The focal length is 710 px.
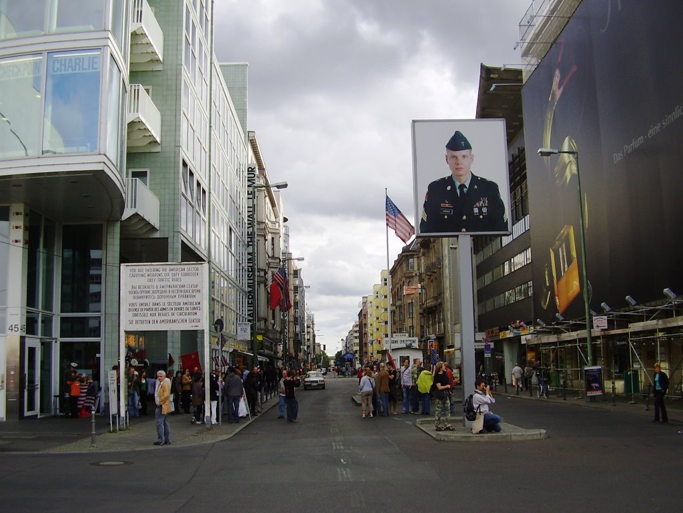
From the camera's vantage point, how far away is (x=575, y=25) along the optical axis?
36.1m

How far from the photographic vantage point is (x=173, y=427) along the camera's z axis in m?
21.1

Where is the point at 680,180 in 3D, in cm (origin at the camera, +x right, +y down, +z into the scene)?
(1244, -280, 2598)

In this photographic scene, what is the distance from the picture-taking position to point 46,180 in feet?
66.2

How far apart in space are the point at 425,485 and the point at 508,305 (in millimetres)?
49660

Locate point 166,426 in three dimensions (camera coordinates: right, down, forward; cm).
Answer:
(-402, 390, 1627)

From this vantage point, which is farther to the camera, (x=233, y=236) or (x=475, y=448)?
(x=233, y=236)

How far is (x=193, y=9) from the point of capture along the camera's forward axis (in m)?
33.8

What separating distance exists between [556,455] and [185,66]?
24.1 m

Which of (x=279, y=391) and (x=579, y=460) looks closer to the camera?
(x=579, y=460)

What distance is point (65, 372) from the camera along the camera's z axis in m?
24.9

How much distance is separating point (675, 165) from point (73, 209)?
71.0 feet

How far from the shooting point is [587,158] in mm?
34812

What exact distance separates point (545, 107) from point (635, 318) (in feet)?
47.8

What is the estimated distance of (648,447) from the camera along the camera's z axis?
1377 cm

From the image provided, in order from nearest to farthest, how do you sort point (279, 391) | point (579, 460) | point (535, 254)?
point (579, 460), point (279, 391), point (535, 254)

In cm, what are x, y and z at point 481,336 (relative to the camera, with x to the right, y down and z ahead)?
(1233, 706, 6219)

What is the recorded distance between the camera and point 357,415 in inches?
1012

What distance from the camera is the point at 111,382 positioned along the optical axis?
1900 cm

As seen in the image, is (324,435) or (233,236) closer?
(324,435)

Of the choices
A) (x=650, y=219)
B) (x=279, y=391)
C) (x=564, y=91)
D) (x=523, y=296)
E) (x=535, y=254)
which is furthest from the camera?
(x=523, y=296)

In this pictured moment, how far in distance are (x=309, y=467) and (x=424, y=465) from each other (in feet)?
6.39

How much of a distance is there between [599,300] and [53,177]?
84.8ft
